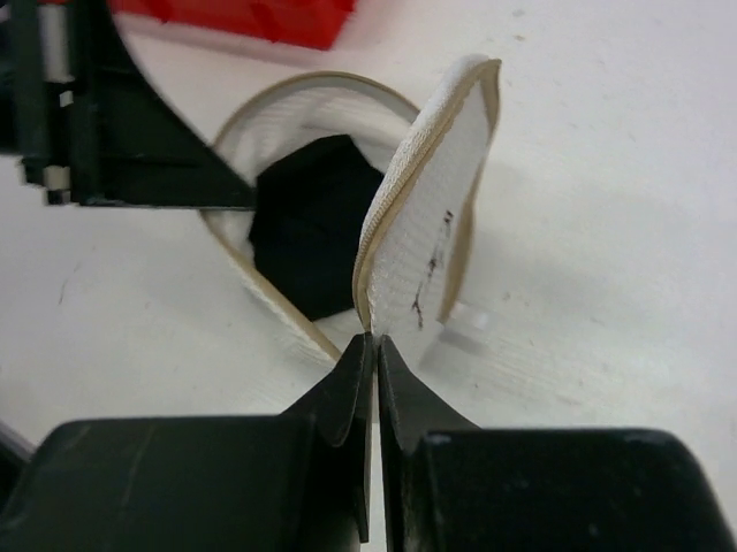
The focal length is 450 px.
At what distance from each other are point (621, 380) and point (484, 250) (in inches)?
5.11

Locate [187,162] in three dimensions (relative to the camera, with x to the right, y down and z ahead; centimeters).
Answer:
(-9.9, -6.3, 23.5)

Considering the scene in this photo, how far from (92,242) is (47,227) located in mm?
65

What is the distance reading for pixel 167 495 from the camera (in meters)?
0.03

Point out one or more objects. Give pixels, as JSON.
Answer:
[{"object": "lid", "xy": [432, 220]}]

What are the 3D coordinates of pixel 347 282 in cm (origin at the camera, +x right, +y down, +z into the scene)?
(-2.2, -0.1, 33.0)

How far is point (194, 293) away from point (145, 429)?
0.39 meters

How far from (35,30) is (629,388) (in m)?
0.36

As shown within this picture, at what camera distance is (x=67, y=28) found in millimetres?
184

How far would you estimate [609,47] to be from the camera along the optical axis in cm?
37.9

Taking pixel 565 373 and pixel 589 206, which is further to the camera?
pixel 589 206

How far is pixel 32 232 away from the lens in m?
0.46

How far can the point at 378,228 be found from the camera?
14.5cm

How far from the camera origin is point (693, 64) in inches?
14.10

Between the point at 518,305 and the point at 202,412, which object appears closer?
the point at 518,305

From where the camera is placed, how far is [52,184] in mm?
190

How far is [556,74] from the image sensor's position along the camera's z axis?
1.253 ft

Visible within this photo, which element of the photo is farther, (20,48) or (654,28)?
(654,28)
